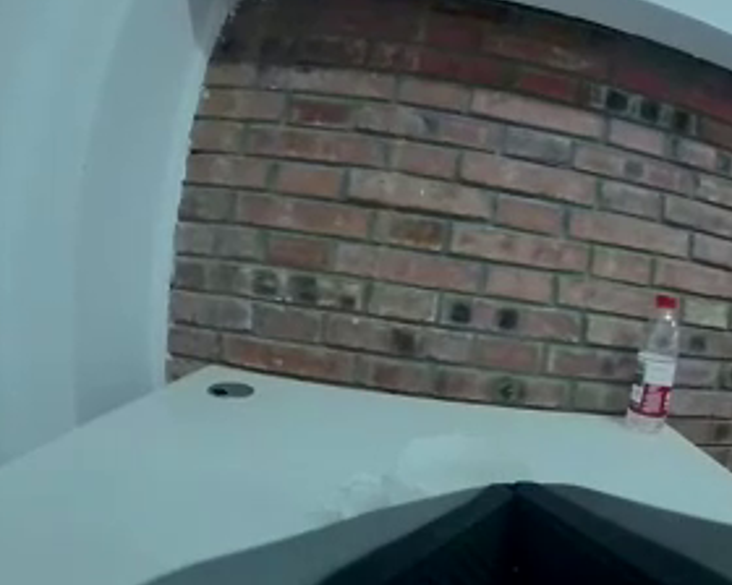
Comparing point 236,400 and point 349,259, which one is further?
point 349,259

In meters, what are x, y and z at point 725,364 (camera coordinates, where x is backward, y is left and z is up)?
(-0.516, -0.645, -0.137)

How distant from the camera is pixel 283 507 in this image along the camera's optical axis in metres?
0.333

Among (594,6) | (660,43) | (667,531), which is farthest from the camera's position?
(660,43)

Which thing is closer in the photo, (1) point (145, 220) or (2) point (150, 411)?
(2) point (150, 411)

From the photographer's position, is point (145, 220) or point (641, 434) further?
point (145, 220)

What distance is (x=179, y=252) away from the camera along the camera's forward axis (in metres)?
0.699

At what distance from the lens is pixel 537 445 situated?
46.7 centimetres

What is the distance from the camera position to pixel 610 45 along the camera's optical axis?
0.535 m

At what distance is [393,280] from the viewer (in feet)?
2.068

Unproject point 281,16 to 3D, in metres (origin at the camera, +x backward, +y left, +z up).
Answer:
(-0.648, 0.176, 0.480)

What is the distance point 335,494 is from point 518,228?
0.462 meters

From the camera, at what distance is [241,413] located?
0.522 m

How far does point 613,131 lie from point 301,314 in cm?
60.4

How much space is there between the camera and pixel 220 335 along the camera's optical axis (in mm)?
690

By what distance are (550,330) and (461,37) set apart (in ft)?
1.703

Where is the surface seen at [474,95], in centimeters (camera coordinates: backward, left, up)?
(-59.2, -16.1, 32.6)

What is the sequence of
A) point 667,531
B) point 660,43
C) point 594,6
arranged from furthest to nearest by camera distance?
point 660,43 > point 594,6 > point 667,531

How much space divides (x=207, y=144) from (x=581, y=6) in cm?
65.0

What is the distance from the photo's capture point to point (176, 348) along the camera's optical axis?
0.709 metres

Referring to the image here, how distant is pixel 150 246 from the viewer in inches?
25.99

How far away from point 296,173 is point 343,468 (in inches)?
17.99

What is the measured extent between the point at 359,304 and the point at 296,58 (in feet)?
1.414
